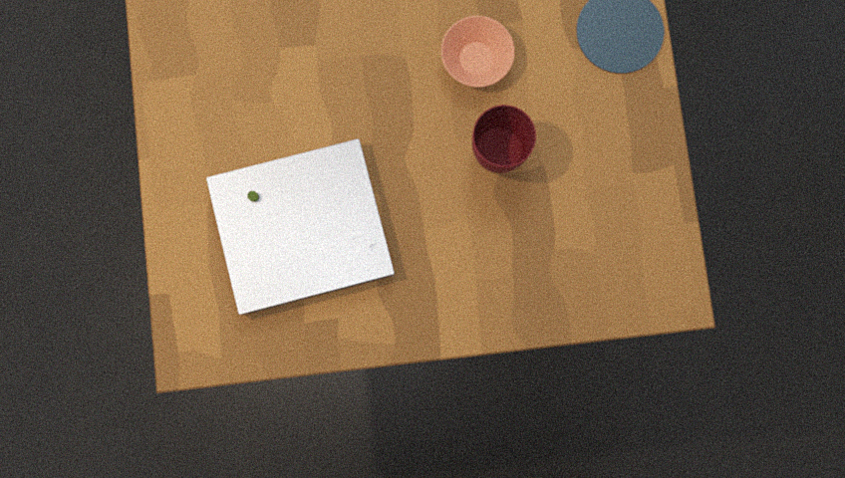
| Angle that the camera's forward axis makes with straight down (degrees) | 7 |
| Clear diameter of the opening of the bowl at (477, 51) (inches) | 3 |
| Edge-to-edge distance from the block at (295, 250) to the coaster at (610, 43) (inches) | 11 |
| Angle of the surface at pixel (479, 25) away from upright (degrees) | 39 |
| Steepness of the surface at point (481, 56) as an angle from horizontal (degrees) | 0 |
